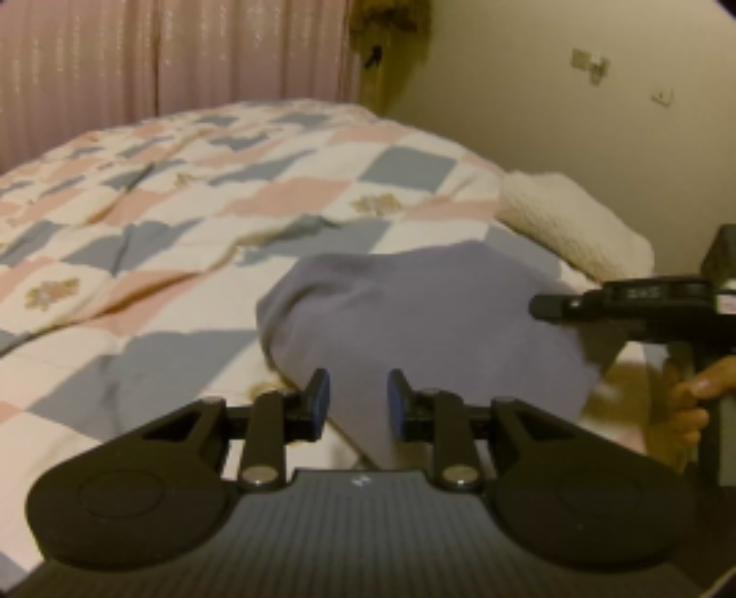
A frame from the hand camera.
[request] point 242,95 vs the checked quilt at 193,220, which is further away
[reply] point 242,95
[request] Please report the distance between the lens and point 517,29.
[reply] 110.2 centimetres
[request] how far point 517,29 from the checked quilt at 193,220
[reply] 159.8 centimetres
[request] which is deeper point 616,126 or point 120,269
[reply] point 616,126
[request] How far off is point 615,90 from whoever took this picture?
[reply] 87.5 centimetres
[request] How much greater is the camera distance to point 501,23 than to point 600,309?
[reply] 95.2 centimetres
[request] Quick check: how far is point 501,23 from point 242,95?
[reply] 132.9 centimetres
